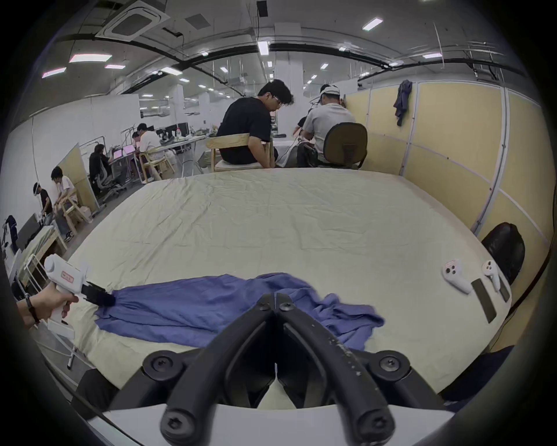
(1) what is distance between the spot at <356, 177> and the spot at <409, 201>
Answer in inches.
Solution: Approximately 13.9 in.
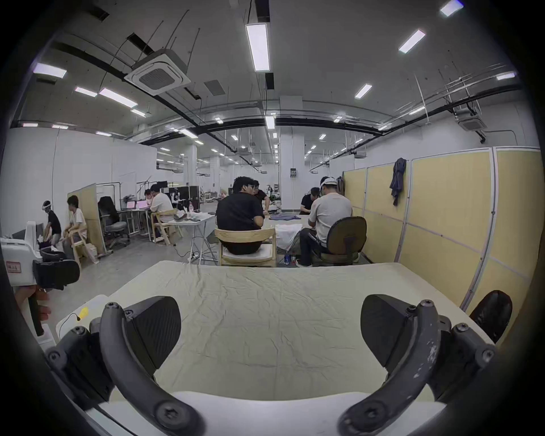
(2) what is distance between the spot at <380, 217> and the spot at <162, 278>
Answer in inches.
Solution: Approximately 93.9 in.
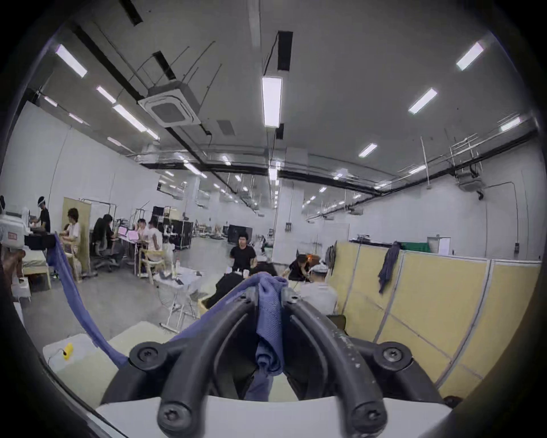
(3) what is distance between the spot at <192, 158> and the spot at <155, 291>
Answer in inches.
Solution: Approximately 236.7 in.
